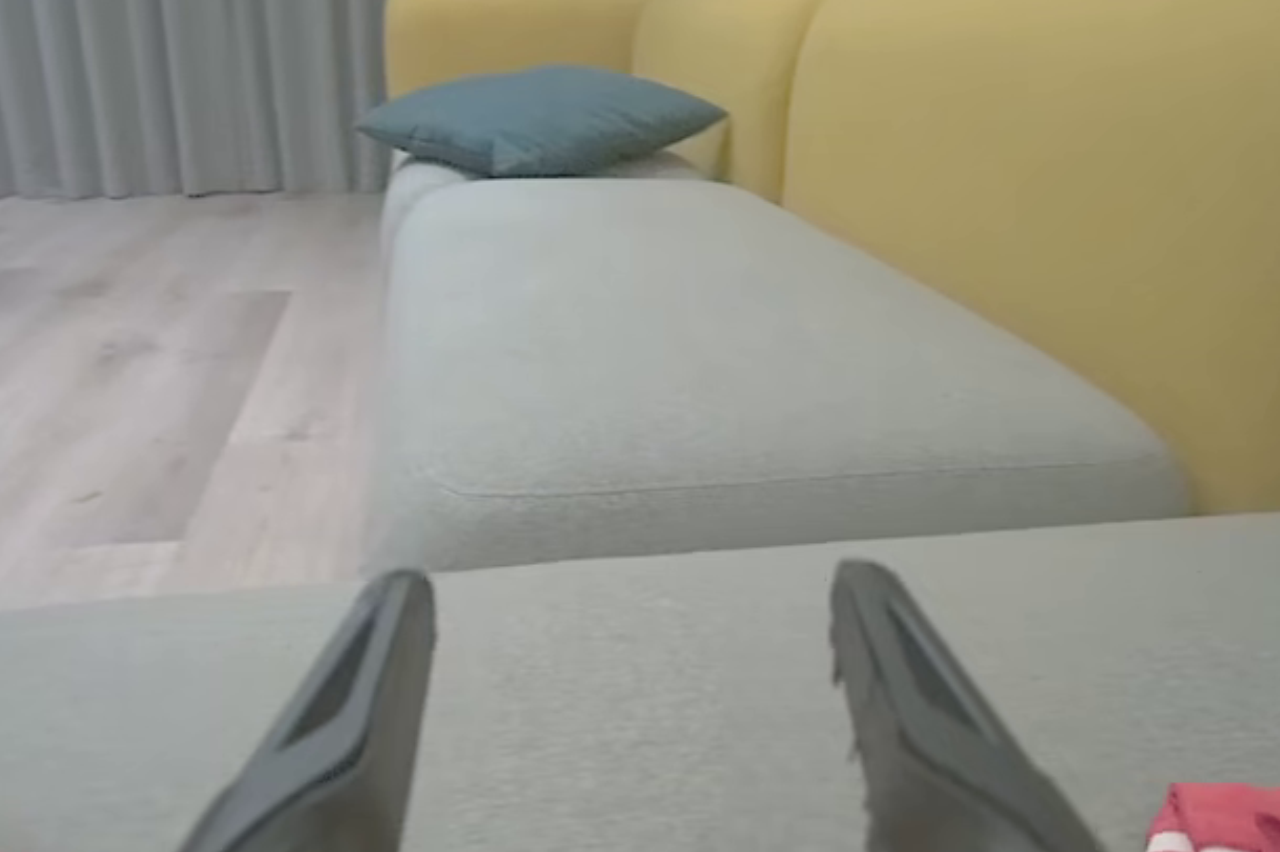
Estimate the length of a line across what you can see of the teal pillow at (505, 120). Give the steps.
Real size ≈ 64.1 cm
Opposite edges: (361, 120), (724, 120)
Size in the image = 724 - 361 = 363 px
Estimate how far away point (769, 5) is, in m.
1.67
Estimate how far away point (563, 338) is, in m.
0.79
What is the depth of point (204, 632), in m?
0.41
